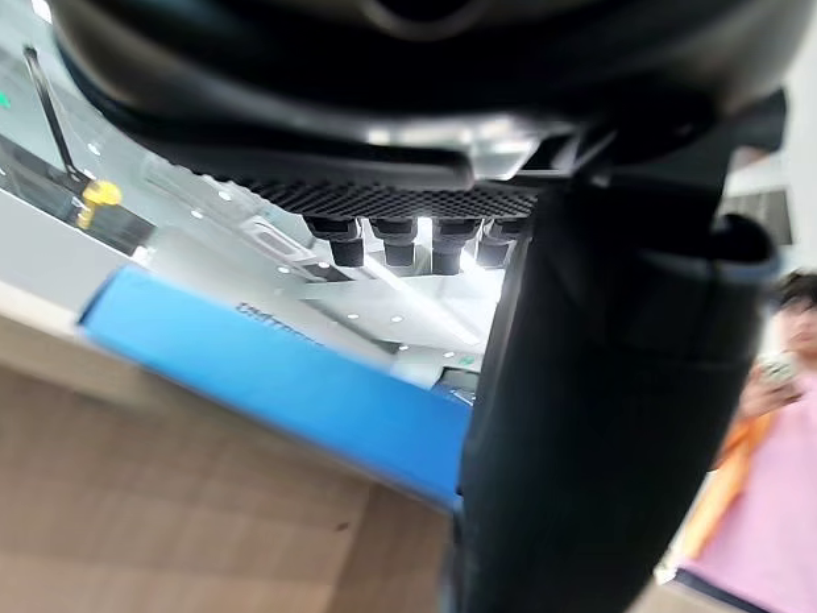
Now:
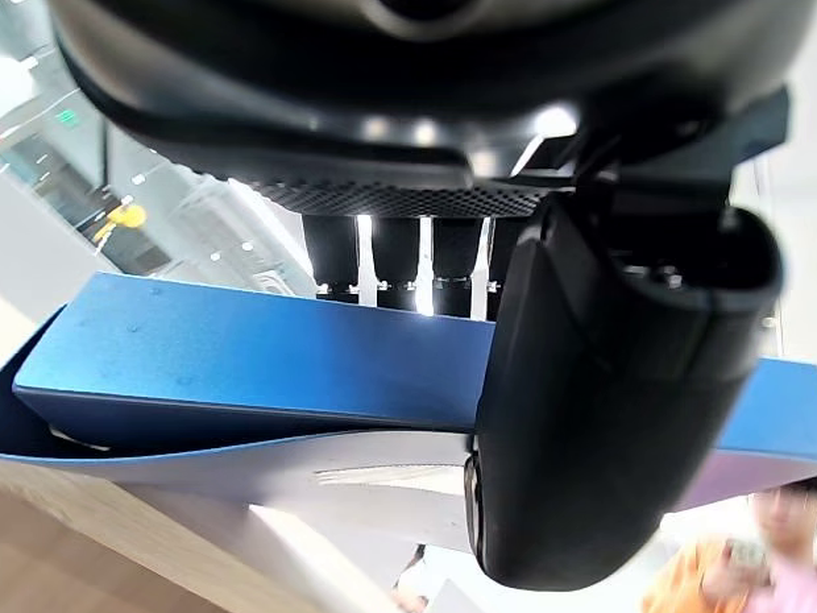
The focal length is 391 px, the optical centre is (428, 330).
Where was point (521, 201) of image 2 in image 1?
on the gripper
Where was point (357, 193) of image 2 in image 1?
on the gripper
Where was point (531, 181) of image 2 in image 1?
on the gripper
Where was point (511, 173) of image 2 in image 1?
on the gripper
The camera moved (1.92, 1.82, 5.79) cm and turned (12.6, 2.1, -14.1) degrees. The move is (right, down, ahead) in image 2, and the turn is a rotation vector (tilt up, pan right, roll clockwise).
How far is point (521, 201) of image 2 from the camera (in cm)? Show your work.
Match in image 1: it moves with the camera, so can't triangulate
Depth by eye ≈ 7.8 cm
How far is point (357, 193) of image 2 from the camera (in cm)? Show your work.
Match in image 1: it moves with the camera, so can't triangulate
Depth by eye ≈ 7.4 cm
